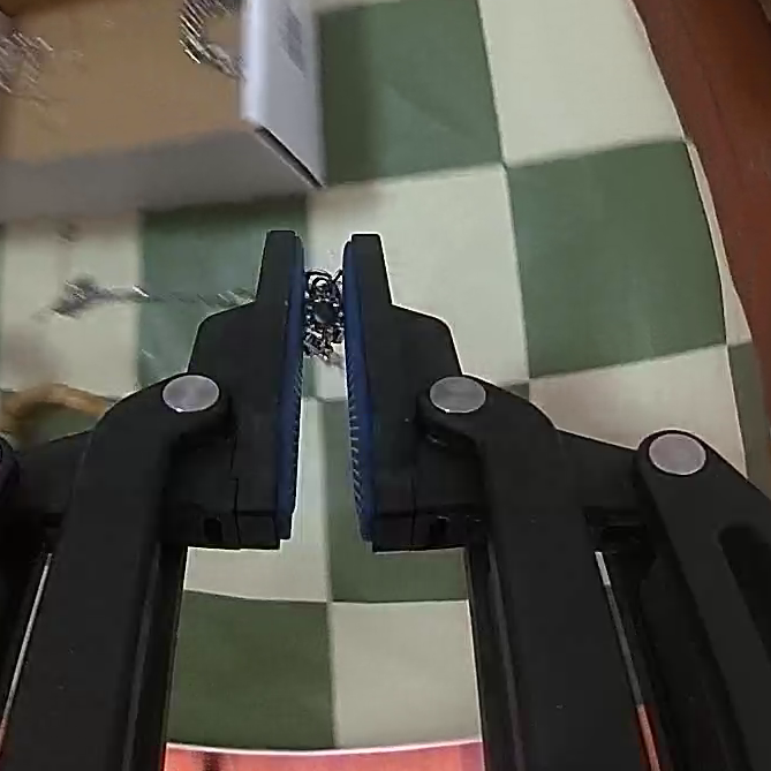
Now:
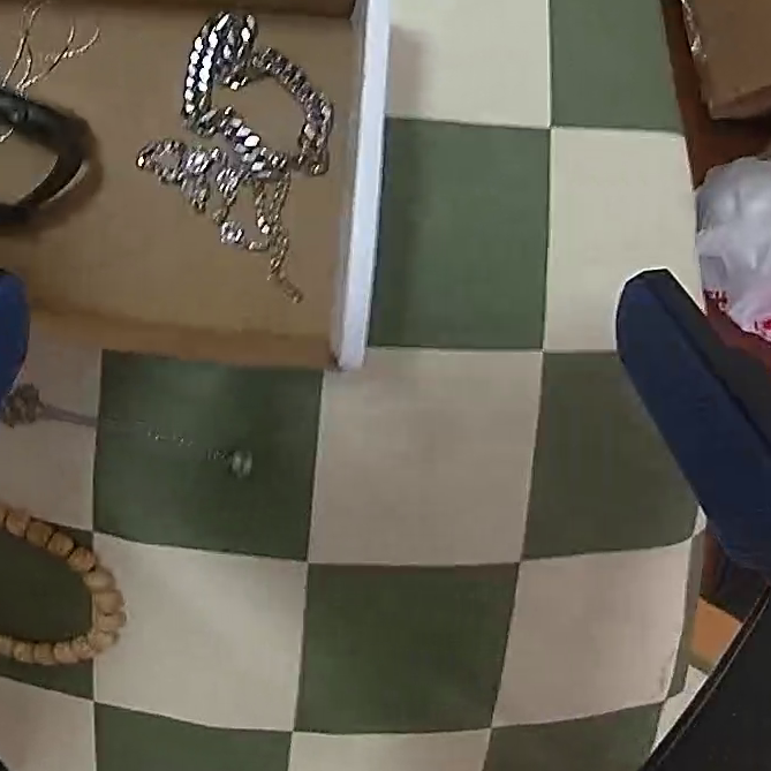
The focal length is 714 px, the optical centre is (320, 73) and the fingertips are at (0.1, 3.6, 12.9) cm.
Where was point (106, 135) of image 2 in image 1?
[134, 73]
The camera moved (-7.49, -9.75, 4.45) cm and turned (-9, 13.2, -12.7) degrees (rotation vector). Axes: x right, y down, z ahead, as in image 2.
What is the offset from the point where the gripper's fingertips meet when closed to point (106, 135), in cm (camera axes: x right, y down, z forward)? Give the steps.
In image 1: (134, 73)
Lens distortion: small
With the camera's turn undone = (134, 73) rotated by (9, -13.2, 12.7) degrees = (-42, -111)
Shift in y = -111 - 135 = -246 px
Pixels from centre = -111 - 73 = -184 px
Depth = (focal length × move down - pixels from centre × move ahead) / shift = (714 × (-9.75) - (-184) × 4.45) / (-246) = (-6961.5 - (-818.8)) / (-246) = -6142.7 / (-246) = 25.0 cm
Right of the camera ≈ -7.8 cm
Down from the camera ≈ 2.3 cm
From the fingertips = (right, down, depth) - fingertips = (-7.8, 2.3, 25.0) - (0.1, 3.6, 12.9) = (-7.9, -1.3, 12.1) cm
Between the fingers? no
